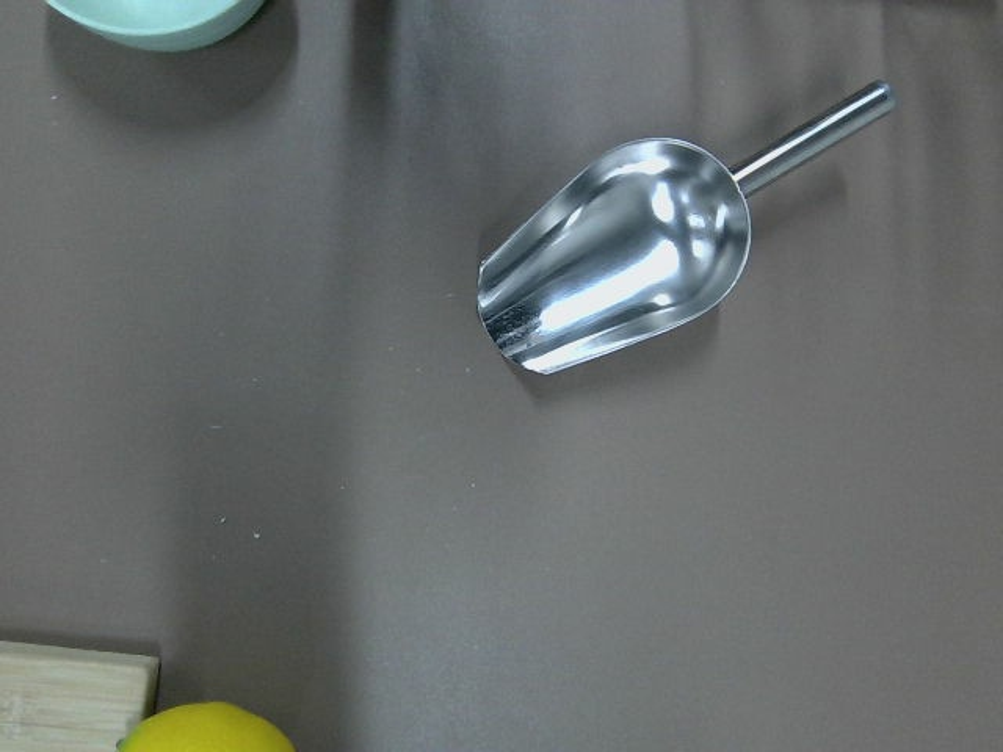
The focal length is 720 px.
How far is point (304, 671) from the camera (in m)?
0.381
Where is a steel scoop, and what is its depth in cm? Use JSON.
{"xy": [638, 246], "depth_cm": 37.9}
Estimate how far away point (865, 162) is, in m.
0.420
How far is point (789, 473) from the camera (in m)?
0.406
